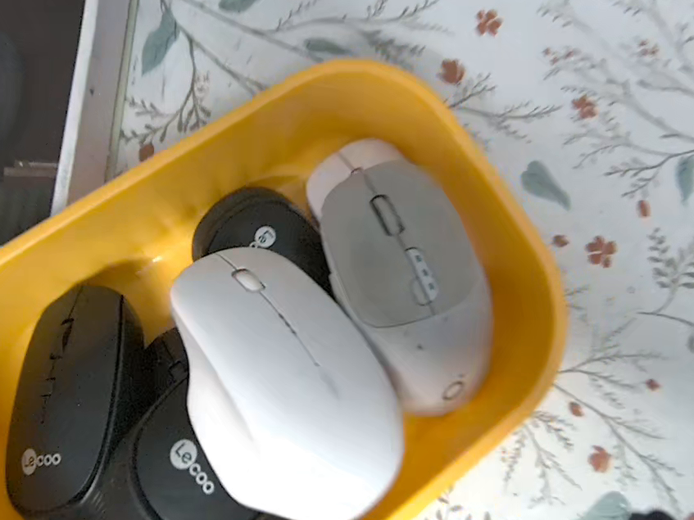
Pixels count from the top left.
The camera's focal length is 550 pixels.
the surface at (465, 273) further from lens than the surface at (326, 133)
True or false? Answer: false
i need the depth for the surface at (630, 248)
Measure in inches. Round it. Don't use digits. Answer: twelve inches
Looking at this photo, what's the depth of the surface at (485, 41)? Measure in inches. Round it. Don't use digits. Answer: thirteen inches
Report the point-to-point distance between the surface at (326, 133) and the surface at (630, 248). Measure in inches. Round it. Don't use digits. Answer: seven inches
Quick one: depth of the surface at (283, 379)? Measure in inches. Round it. Don't use digits. Answer: eight inches
what depth is the surface at (378, 194) at
Measure in inches. Round it. Don't use digits. Answer: nine inches
How far back from the lens is the surface at (263, 301)? Measure in inches. Round it. Don't use digits. Answer: eight inches
Please estimate how far the surface at (485, 41) lies from the surface at (378, 194). Measure in inches. Round it. Don't use digits. Answer: six inches
